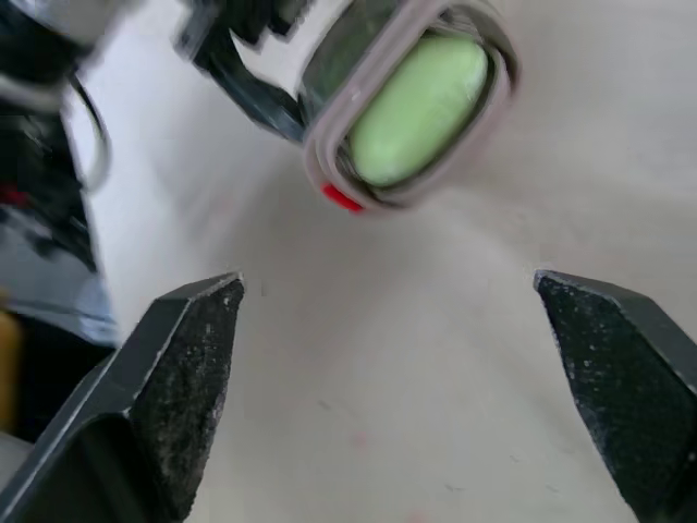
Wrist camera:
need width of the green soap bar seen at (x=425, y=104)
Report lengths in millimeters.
25 mm.

